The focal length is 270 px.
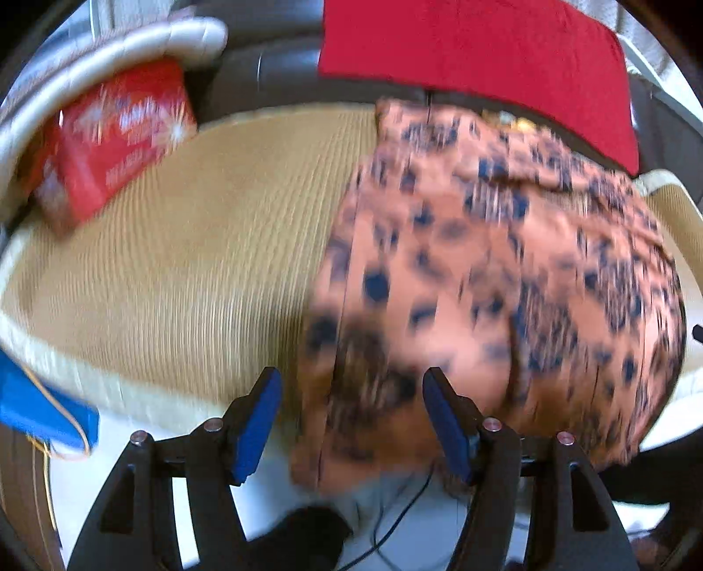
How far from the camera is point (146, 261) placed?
0.17m

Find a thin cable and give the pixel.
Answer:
(404,512)

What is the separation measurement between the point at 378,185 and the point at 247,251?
11.7cm

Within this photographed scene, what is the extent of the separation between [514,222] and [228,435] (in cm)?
23.4

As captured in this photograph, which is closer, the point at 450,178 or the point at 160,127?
the point at 450,178

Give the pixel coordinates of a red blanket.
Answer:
[462, 53]

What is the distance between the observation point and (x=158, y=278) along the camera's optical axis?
16.6 cm

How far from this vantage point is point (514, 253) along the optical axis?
167 mm

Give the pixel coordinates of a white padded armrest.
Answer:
(110,48)

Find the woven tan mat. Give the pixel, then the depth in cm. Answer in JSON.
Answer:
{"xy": [198, 242], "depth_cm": 18.1}

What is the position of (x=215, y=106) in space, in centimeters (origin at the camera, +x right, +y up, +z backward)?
(-26.7, 38.7, -37.9)

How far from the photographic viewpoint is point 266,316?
0.15m

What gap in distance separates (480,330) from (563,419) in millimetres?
78

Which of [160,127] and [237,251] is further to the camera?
[160,127]

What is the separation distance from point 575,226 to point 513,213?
2.89 inches

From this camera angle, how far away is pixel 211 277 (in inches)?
6.48

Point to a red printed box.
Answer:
(114, 132)

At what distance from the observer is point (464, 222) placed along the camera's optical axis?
0.608 feet

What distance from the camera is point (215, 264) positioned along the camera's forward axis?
6.67 inches

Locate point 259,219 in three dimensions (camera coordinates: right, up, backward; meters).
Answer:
(-0.069, 0.063, -0.191)

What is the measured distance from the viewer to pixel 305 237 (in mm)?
184

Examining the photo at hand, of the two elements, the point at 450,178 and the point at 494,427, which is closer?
the point at 494,427
